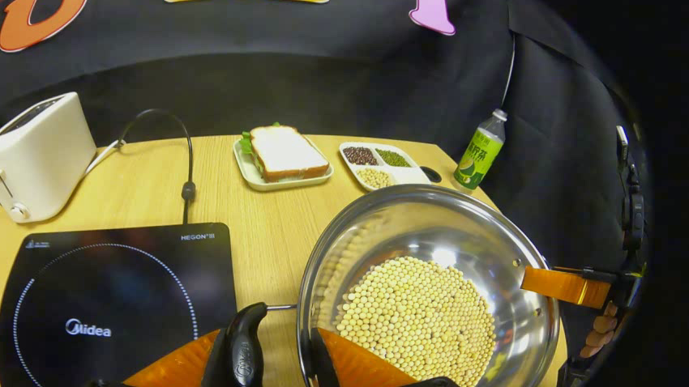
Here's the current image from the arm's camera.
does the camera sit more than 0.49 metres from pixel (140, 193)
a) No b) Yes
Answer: a)
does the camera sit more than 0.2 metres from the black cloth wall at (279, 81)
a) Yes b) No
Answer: a)
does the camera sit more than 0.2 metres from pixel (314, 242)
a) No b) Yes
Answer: b)
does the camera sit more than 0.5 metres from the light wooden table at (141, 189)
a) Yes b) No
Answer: b)
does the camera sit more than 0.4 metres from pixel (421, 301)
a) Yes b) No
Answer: b)
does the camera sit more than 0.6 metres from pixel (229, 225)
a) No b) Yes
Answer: a)
